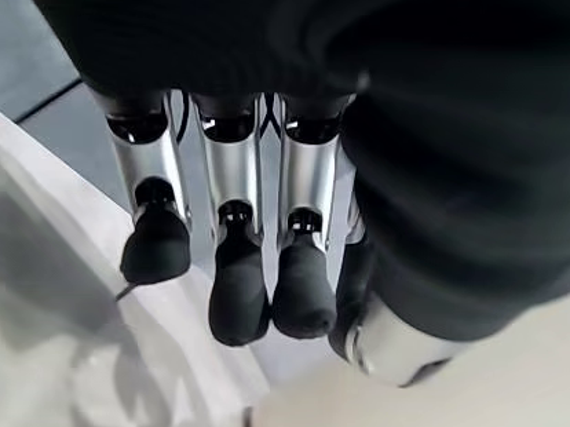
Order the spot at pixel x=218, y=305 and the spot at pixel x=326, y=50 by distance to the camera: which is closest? The spot at pixel x=326, y=50.
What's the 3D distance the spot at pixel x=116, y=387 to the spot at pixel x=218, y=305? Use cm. Around 3.6 centimeters.
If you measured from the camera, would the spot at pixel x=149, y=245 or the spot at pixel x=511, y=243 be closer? The spot at pixel x=511, y=243.
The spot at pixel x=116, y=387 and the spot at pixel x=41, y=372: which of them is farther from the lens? The spot at pixel x=116, y=387.
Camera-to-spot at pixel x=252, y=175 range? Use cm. Around 14.4 centimeters.
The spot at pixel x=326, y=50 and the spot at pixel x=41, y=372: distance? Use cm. Around 8.5 centimeters.
